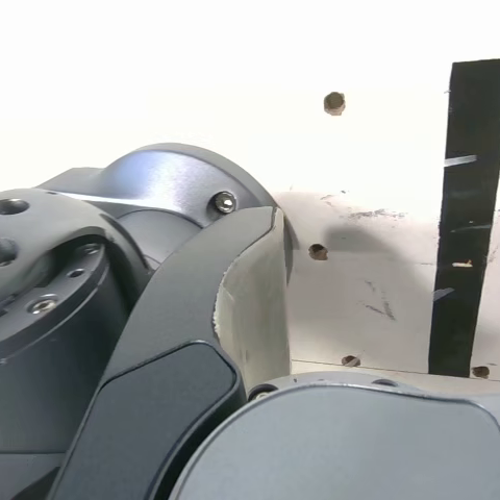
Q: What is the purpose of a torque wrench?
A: A torque wrench is used to tighten a fastener to a specified torque.
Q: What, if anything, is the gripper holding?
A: No object can be seen held by the gripper.
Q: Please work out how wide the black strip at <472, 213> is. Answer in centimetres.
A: 2.0
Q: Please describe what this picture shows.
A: The picture shows dark grey mechanical parts with visible screws in front of a pale, scuffed surface that has several small holes and a black strip.
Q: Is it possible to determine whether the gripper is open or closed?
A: It cannot be determined with certainty, because the tips of the gripper are not clearly shown.
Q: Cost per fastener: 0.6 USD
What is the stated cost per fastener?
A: 0.6 USD
